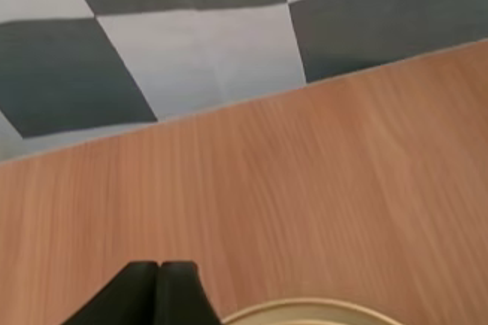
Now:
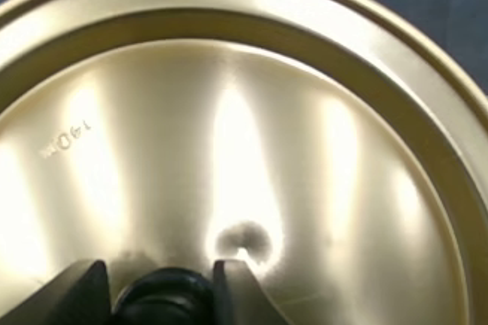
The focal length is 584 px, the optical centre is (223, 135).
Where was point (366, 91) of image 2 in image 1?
out of view
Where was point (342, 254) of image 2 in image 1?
out of view
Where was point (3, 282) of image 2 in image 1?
out of view
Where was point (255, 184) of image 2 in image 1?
out of view
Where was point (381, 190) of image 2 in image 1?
out of view
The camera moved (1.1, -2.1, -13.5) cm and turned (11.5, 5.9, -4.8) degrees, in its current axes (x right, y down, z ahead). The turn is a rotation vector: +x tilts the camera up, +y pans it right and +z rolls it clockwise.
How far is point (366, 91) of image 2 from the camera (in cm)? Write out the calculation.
Match in image 1: out of view, so can't triangulate
Depth by eye ≈ 15.1 cm
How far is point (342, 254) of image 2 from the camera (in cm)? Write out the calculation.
Match in image 1: out of view, so can't triangulate
Depth by eye ≈ 14.8 cm
